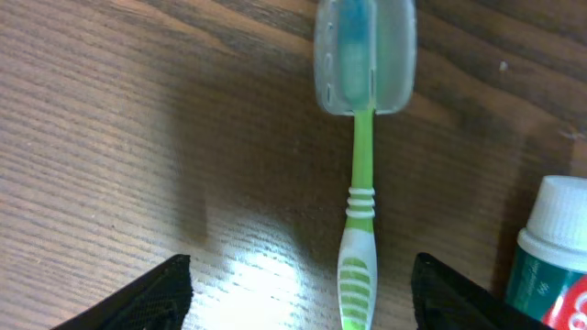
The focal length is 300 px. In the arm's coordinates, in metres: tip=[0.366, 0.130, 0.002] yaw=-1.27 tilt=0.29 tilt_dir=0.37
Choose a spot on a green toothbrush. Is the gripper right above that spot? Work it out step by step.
Green toothbrush: pixel (365, 27)
Where the gripper would land: (293, 254)
Gap right in the image ~ 0.020 m
Gap up in the image ~ 0.074 m
Image right, in the arm's axes = (cos(yaw), sin(yaw)) = (cos(-1.27), sin(-1.27)) = (0.296, -0.955)
Image up, in the arm's axes = (-sin(yaw), cos(yaw)) = (0.955, 0.296)
Move = gap right * image right + gap up * image up = 0.020 * (0.296, -0.955) + 0.074 * (0.955, 0.296) = (0.077, 0.003) m
New position = tip + move = (0.366, 0.130) + (0.077, 0.003) = (0.443, 0.133) m
Distance to move = sqrt(0.077**2 + 0.003**2) = 0.077 m
Lined up (within 0.02 m)? 0.077 >= 0.02, so no
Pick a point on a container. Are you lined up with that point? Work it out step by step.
Container: pixel (547, 287)
Where the gripper would land: (293, 254)
Gap right in the image ~ 0.076 m
Gap up in the image ~ -0.001 m
Image right, in the arm's axes = (cos(yaw), sin(yaw)) = (cos(-1.27), sin(-1.27)) = (0.296, -0.955)
Image up, in the arm's axes = (-sin(yaw), cos(yaw)) = (0.955, 0.296)
Move = gap right * image right + gap up * image up = 0.076 * (0.296, -0.955) + (-0.001) * (0.955, 0.296) = (0.022, -0.073) m
New position = tip + move = (0.366, 0.130) + (0.022, -0.073) = (0.388, 0.057) m
Distance to move = sqrt(0.022**2 + (-0.073)**2) = 0.076 m
Lined up (within 0.02 m)? 0.076 >= 0.02, so no
